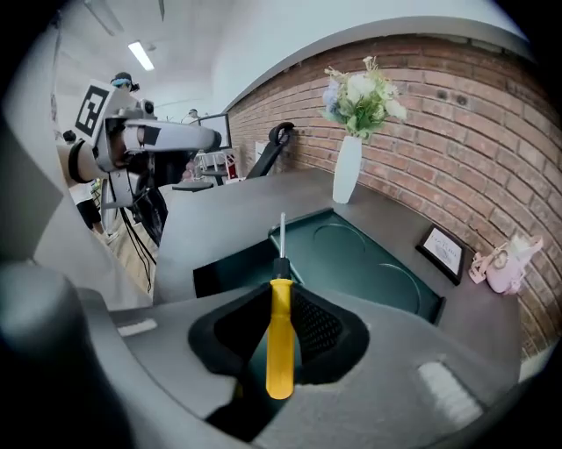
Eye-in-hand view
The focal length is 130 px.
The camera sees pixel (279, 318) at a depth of 9.7 centimetres.
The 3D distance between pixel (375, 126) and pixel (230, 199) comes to 49.0 centimetres.
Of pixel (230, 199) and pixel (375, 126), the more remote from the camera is pixel (230, 199).
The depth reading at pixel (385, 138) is 40.0 centimetres.
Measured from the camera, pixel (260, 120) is 119.5 centimetres away.
